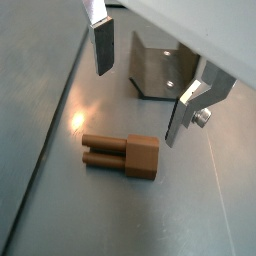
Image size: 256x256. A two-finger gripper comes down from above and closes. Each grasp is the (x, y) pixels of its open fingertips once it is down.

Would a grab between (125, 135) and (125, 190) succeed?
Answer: Yes

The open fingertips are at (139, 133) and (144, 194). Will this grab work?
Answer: Yes

